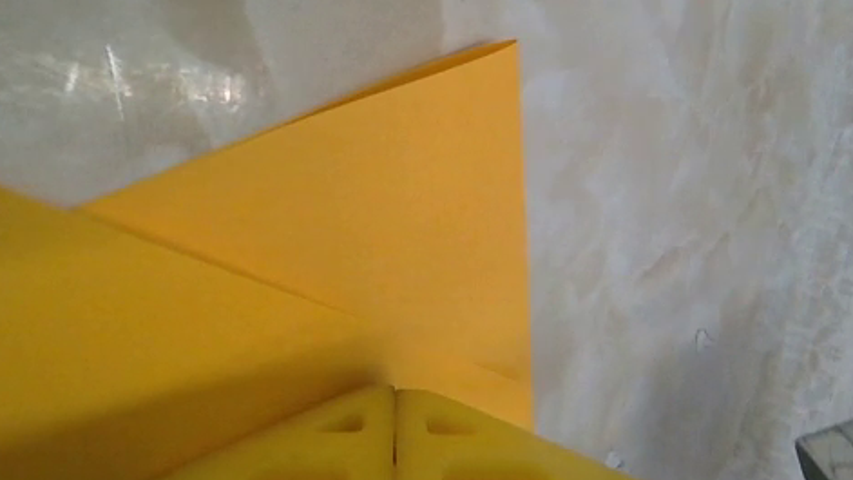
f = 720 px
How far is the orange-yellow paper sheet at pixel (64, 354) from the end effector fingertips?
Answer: 4.6 cm
